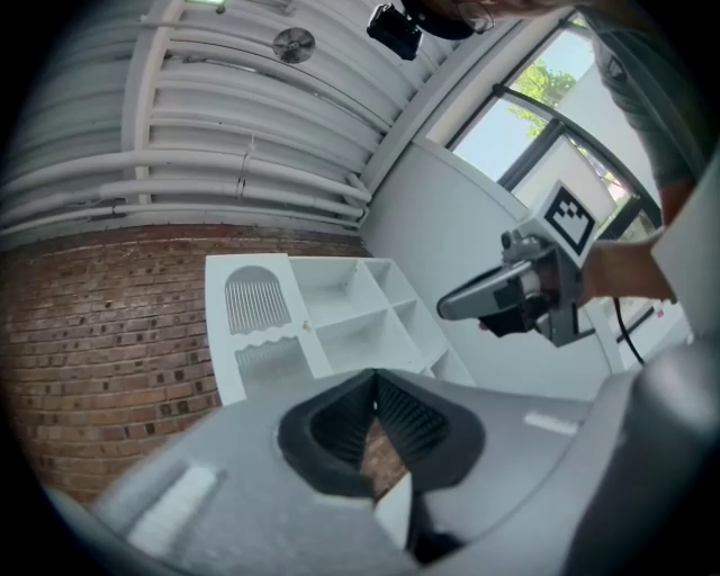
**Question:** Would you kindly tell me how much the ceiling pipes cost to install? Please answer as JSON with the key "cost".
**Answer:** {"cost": "can't tell from the photo"}

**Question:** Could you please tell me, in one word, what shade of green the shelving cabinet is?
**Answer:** White

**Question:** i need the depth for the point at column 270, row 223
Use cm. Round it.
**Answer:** ~112 centimeters

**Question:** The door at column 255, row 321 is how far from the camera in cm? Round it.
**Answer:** ~45 centimeters

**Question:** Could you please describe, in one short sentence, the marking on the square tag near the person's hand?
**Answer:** It has a black-and-white pattern of blocky squares, like a fiducial marker.

